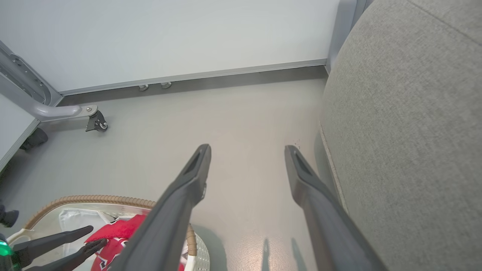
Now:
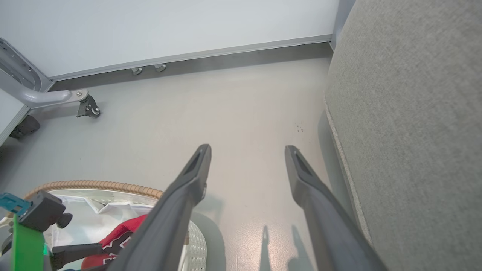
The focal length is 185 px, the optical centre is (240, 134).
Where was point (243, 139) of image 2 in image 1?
[244, 156]
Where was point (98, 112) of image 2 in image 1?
[106, 126]
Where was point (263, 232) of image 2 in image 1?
[263, 245]
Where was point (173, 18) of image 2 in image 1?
[181, 43]
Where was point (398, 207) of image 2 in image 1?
[379, 223]
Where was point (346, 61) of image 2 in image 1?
[336, 92]
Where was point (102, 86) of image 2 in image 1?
[110, 101]
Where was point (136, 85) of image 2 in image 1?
[142, 101]
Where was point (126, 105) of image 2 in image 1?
[133, 120]
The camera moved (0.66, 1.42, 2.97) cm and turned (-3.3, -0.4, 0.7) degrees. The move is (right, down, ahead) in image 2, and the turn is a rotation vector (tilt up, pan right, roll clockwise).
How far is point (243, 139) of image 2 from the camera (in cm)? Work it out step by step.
Same point in image 1: (244, 156)
Lens distortion: small
With the camera's turn undone = (244, 156) rotated by (3.3, 0.4, -0.7) degrees = (245, 145)
Disparity in y = 145 - 139 = 6 px, too small to triangulate
Depth by eye ≈ 43.1 cm
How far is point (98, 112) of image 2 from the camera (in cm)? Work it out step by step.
Same point in image 1: (106, 126)
Lens distortion: small
With the camera's turn undone = (106, 126) rotated by (3.3, 0.4, -0.7) degrees = (107, 117)
Disparity in x = 107 - 98 = 9 px, too small to triangulate
Depth by eye ≈ 56.0 cm
